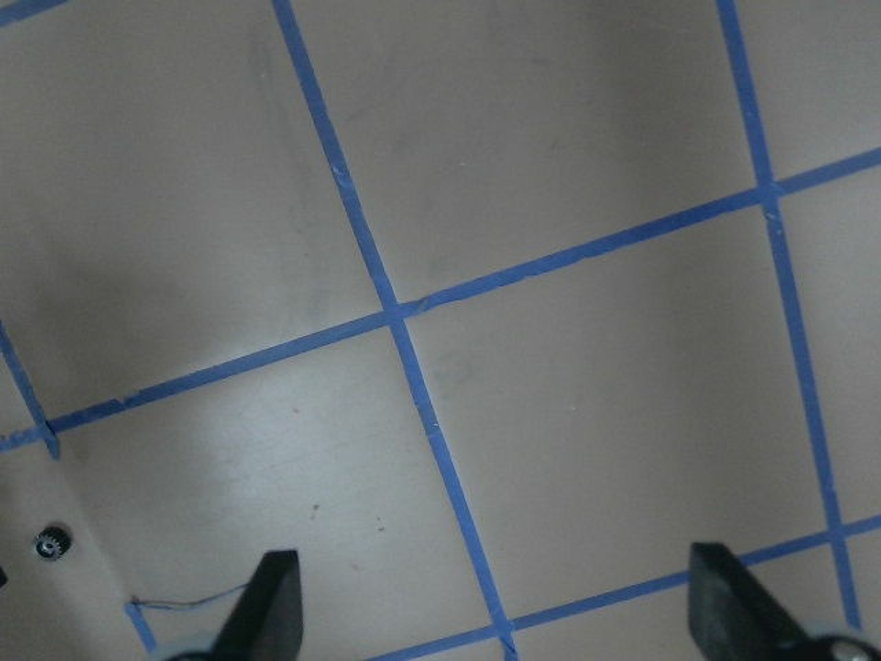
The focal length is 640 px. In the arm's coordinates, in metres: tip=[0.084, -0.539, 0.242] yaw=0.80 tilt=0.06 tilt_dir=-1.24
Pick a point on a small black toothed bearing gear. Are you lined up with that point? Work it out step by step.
Small black toothed bearing gear: pixel (52, 543)
Where the gripper would land: (473, 356)
Gap right in the image ~ -0.293 m
Gap up in the image ~ -0.128 m
Image right, in the arm's axes = (cos(yaw), sin(yaw)) = (cos(0.80), sin(0.80)) = (0.697, 0.717)
Image up, in the arm's axes = (-sin(yaw), cos(yaw)) = (-0.717, 0.697)
Move = gap right * image right + gap up * image up = -0.293 * (0.697, 0.717) + (-0.128) * (-0.717, 0.697) = (-0.112, -0.299) m
New position = tip + move = (0.084, -0.539) + (-0.112, -0.299) = (-0.028, -0.838) m
Distance to move = sqrt((-0.112)**2 + (-0.299)**2) = 0.319 m
Lined up (within 0.02 m)? 0.319 >= 0.02, so no
